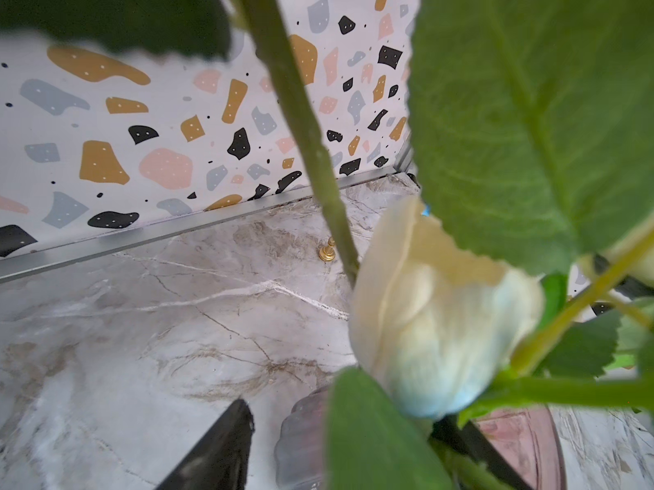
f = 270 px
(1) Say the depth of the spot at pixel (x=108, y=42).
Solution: I'd say 237mm.
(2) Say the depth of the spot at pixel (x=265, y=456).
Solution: I'd say 254mm.
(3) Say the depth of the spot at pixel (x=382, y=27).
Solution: I'd say 395mm.
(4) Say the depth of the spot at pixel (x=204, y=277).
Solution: I'd say 342mm.
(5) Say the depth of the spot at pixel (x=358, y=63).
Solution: I'd say 414mm.
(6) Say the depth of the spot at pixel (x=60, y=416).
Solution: I'd say 234mm.
